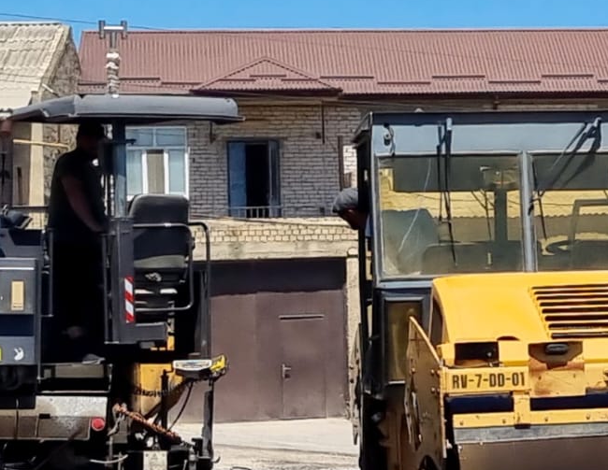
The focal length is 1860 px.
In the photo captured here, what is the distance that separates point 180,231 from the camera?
11.9 meters

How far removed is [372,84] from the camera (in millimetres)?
38406

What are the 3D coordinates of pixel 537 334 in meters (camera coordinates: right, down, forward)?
(1.14, 0.48, 9.02)

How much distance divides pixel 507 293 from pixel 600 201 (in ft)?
4.57

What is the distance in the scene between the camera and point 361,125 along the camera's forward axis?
10642 millimetres

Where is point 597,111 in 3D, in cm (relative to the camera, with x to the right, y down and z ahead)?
(169, -71, 1064)

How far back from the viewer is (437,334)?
9.50 meters

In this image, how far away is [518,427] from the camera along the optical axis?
856 centimetres

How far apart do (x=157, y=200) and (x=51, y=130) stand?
915 inches

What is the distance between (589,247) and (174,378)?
3720 millimetres

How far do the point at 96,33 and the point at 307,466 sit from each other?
19.3 metres

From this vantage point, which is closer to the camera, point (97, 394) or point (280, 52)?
point (97, 394)

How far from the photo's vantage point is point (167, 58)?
1601 inches

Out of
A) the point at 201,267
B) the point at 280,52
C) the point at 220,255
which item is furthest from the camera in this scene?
the point at 280,52

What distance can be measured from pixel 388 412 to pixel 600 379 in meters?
2.33

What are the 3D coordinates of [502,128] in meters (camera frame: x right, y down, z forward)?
(1.13, -0.61, 10.57)

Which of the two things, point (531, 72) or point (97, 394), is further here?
point (531, 72)

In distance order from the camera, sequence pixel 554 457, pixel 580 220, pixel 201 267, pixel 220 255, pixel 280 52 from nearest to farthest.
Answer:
pixel 554 457
pixel 580 220
pixel 201 267
pixel 220 255
pixel 280 52

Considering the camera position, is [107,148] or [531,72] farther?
[531,72]

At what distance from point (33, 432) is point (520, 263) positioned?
130 inches

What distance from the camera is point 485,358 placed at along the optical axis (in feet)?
28.9

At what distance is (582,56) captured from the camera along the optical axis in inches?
1608

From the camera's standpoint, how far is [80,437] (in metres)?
11.6
